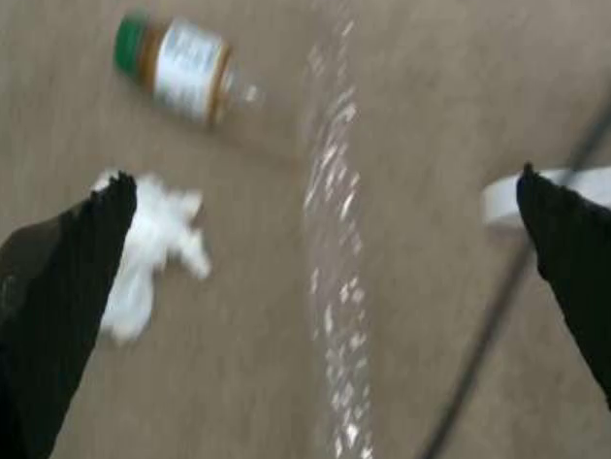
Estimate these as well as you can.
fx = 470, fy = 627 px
Q1. Please compute the straight-line distance between the white tissue wad @ [149, 251] and the surface at [492, 244]. Report lengths in millimeters. Digits only.
A1. 267

Q2. What's the distance from my viewpoint to the green-capped bottle @ [179, 69] (millimeters)? Digits only.
A2. 338

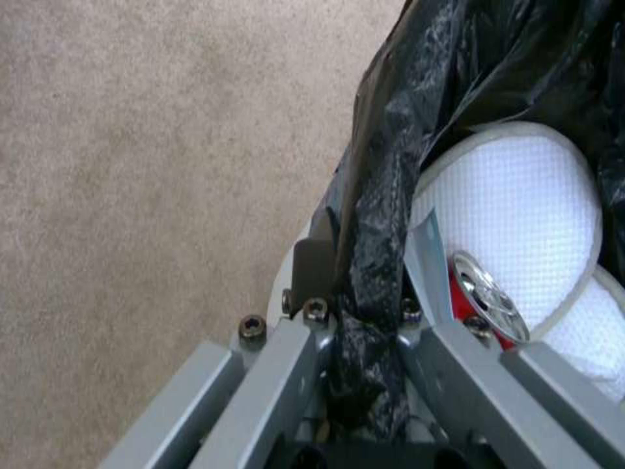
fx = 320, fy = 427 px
Q3. Please compute the straight-line distance between the can @ [486, 305] and the surface at [22, 308]. Report lengths in millimeters. Digits only.
A3. 377

Q4. What's the distance from my viewpoint to the can @ [486, 305] (millimeters)? Digits only.
A4. 178

